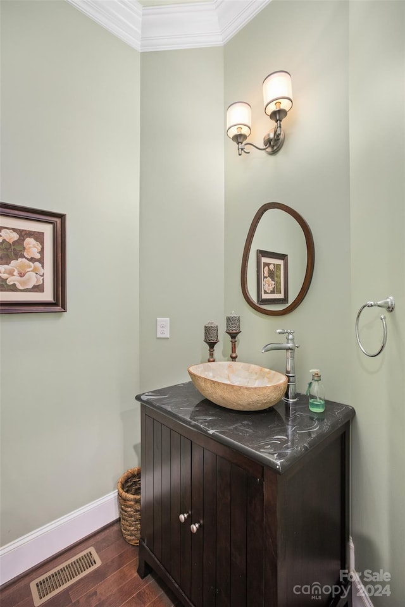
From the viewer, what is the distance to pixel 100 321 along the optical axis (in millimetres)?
1607

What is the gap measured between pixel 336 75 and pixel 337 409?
1.43 m

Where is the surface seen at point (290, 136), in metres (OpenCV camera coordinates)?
(0.44, -0.84, 1.42)

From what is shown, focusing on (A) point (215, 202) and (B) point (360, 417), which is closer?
(B) point (360, 417)

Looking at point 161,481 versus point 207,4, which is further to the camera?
point 207,4

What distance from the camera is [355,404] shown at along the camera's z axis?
117 centimetres

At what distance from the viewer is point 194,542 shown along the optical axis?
1.06 metres

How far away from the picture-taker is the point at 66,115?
1.47 metres

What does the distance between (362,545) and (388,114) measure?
5.41 ft

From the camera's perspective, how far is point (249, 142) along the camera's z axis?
5.20 ft

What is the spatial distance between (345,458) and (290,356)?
1.47ft

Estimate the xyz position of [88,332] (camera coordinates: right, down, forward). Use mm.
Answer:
(-627, 162, 1562)

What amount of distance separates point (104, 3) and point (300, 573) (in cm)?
274

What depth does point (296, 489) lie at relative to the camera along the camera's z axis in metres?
0.89

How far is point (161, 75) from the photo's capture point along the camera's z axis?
174 cm

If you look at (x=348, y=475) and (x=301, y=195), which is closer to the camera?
(x=348, y=475)

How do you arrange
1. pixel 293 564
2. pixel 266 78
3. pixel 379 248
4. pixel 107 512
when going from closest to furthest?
1. pixel 293 564
2. pixel 379 248
3. pixel 266 78
4. pixel 107 512

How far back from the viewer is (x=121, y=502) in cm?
152

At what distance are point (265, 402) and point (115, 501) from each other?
126 cm

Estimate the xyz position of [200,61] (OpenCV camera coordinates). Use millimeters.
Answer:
(-14, -1495, 1748)

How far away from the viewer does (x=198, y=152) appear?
1.74 meters

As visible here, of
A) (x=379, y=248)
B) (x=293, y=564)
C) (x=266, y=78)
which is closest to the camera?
(x=293, y=564)

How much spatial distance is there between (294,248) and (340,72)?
76 cm
